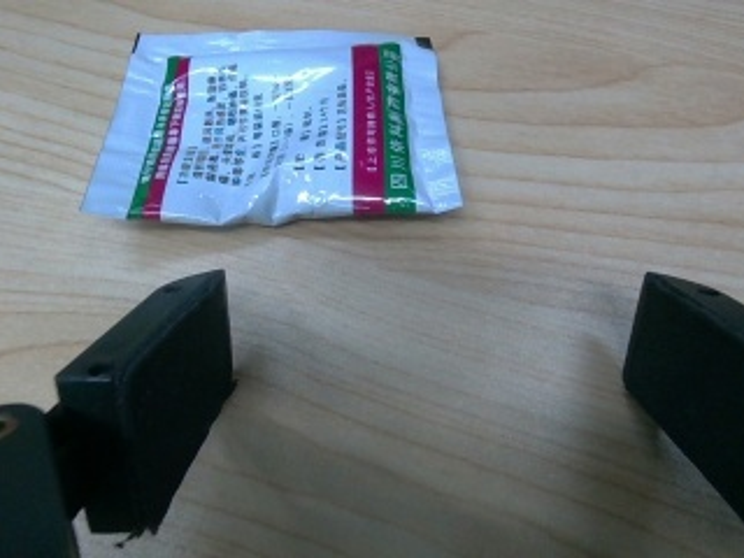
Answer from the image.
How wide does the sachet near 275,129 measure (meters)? Around 0.081 meters across.
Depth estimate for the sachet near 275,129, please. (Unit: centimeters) Depth: 12.3 centimeters.
